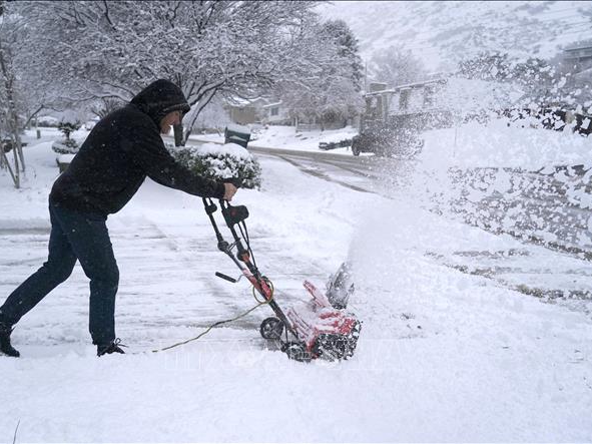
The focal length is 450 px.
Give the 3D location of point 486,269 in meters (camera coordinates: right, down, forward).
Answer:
(2.21, 0.55, 5.32)

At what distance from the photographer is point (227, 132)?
11361 mm

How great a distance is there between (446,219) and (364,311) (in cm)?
486

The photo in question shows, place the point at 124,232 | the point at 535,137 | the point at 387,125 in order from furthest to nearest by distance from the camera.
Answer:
the point at 387,125 > the point at 535,137 > the point at 124,232

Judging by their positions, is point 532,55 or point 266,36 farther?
point 266,36

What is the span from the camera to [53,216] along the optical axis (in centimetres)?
273

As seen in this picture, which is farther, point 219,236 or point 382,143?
point 382,143

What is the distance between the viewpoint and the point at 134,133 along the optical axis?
256cm

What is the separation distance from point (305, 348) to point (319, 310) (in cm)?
34

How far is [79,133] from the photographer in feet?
126

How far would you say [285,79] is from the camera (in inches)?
478

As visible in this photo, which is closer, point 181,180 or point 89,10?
point 181,180

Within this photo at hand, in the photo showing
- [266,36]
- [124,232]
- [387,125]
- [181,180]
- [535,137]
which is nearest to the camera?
[181,180]

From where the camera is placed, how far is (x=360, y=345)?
3.26 meters

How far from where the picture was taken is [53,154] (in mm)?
20358

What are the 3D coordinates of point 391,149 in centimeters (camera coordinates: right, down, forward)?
(400, -303, 1912)

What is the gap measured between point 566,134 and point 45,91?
1258cm

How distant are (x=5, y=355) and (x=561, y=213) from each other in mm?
9933

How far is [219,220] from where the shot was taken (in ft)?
24.8

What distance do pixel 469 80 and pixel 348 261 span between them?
13.0 ft

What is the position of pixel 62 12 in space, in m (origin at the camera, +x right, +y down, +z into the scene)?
(-5.64, -5.05, 10.74)

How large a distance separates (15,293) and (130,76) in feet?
33.8

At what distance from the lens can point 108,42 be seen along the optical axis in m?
10.4
